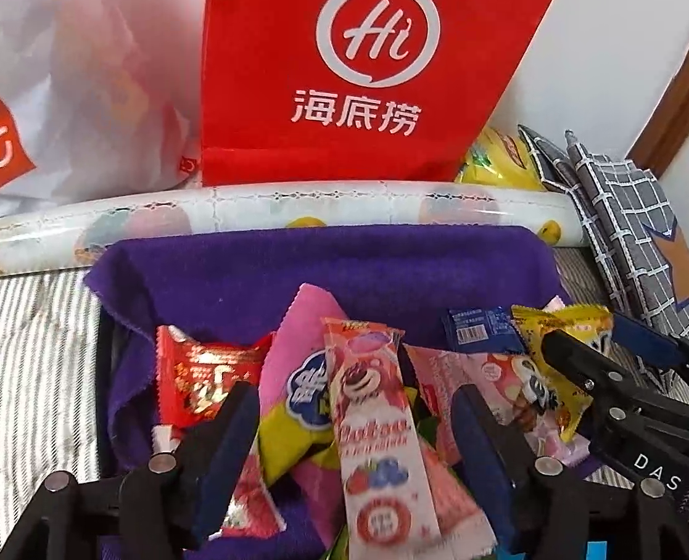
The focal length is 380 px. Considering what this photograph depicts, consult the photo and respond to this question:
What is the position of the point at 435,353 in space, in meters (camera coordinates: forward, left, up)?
(0.214, -0.053, -0.042)

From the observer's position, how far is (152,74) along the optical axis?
0.235 metres

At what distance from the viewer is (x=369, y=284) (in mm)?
269

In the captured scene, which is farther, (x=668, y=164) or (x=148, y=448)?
(x=668, y=164)

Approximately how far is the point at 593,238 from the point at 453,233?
189 mm

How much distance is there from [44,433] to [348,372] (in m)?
0.187

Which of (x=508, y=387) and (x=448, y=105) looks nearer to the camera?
(x=508, y=387)

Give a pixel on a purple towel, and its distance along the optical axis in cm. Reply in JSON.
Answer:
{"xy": [322, 267], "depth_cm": 26.1}

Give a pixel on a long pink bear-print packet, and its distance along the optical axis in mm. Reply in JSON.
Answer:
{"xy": [379, 446], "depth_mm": 98}

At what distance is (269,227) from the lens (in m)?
0.242

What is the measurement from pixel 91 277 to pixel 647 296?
1.487 ft

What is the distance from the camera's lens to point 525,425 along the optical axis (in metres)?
0.177

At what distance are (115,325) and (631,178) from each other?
2.018 ft

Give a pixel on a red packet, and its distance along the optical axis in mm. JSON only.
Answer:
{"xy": [200, 378], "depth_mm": 174}

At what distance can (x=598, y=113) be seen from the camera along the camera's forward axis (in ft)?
1.471

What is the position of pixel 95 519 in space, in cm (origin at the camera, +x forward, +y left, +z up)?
(5.9, 5.7, -5.3)

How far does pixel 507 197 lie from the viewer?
31.9 cm

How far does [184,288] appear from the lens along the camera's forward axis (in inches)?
8.92

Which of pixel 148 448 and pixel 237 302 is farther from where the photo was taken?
pixel 237 302

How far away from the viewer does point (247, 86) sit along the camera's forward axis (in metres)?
0.227

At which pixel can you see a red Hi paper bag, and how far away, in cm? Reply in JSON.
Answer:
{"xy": [372, 45], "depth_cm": 21.8}
